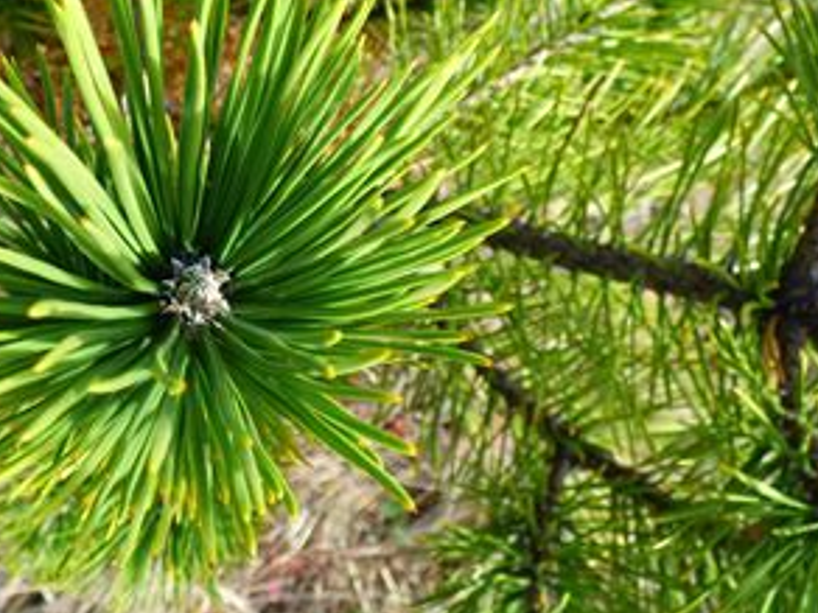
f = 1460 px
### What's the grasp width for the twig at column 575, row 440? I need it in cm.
0.7 cm

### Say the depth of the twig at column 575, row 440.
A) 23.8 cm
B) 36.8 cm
B

